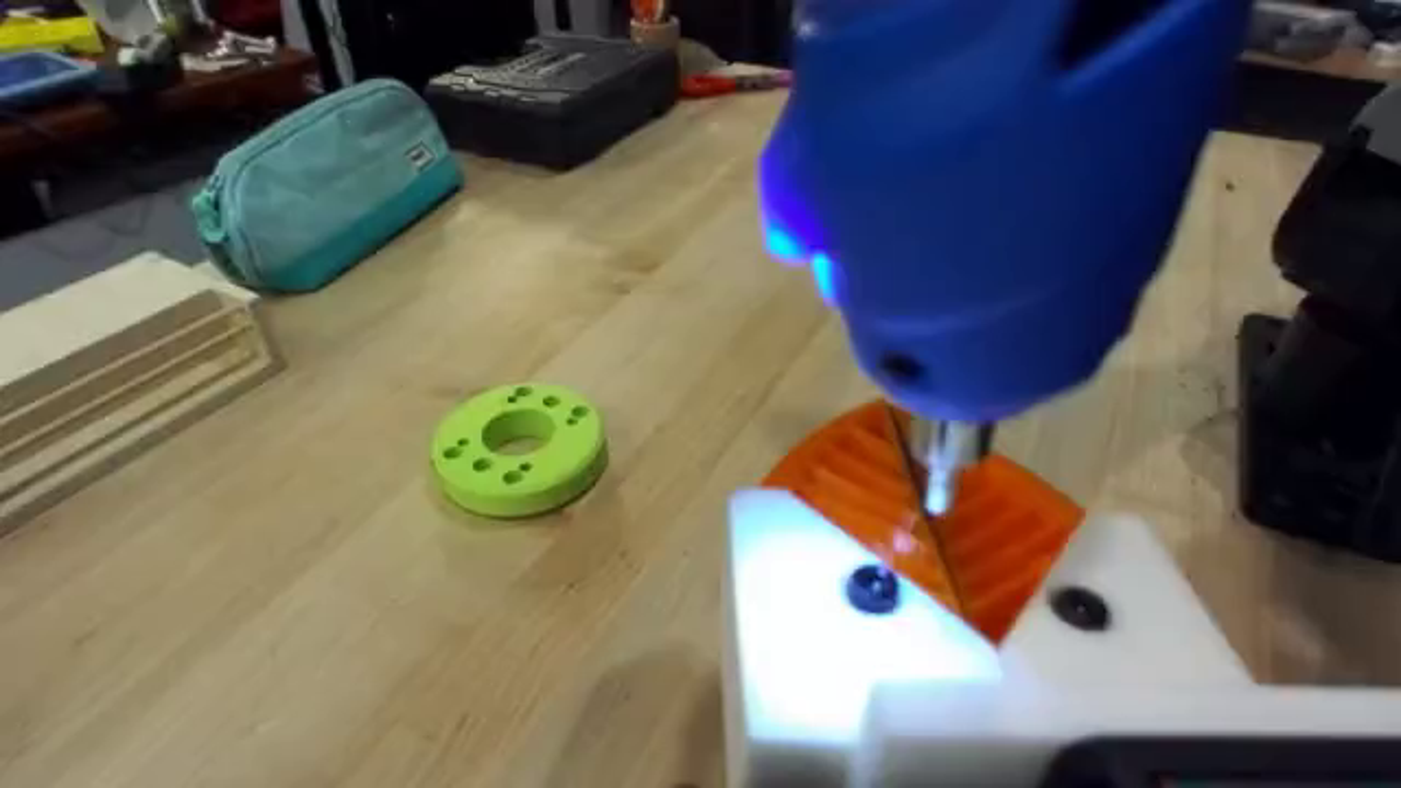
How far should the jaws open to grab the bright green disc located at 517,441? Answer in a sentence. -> The physical width of the bright green disc located at 517,441 comes out to 0.088 m.
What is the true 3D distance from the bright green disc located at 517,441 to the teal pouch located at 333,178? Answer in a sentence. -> The distance of the bright green disc located at 517,441 from the teal pouch located at 333,178 is about 0.293 m.
